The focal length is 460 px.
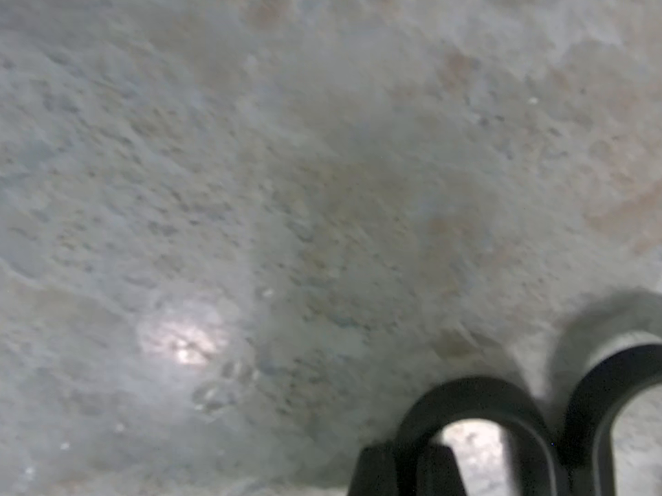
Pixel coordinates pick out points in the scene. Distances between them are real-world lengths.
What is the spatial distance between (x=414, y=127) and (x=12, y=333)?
0.274ft

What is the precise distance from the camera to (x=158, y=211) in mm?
91

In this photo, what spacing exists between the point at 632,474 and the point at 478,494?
0.036 m

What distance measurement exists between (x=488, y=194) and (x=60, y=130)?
0.253ft

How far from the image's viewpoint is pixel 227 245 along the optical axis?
0.092 meters

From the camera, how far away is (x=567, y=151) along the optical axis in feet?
0.268

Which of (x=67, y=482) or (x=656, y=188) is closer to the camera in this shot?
(x=656, y=188)

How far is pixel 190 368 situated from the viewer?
9.9cm

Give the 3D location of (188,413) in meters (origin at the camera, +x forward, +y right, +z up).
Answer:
(0.102, -0.027, -0.031)

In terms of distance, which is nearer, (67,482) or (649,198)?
(649,198)

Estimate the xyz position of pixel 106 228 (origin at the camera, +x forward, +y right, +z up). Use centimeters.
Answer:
(9.2, -4.0, 0.4)

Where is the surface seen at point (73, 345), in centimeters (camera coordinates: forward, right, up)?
(9.9, -4.8, -1.7)

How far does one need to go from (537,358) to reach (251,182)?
0.067 metres

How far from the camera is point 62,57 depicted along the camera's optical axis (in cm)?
8.4

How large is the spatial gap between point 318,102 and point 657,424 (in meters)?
0.098

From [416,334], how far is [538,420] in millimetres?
30

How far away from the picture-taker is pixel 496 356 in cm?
9.4

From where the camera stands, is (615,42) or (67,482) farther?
(67,482)

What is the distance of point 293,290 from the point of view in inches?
3.68

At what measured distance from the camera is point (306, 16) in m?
0.079

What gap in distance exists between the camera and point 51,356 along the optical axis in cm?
10.0
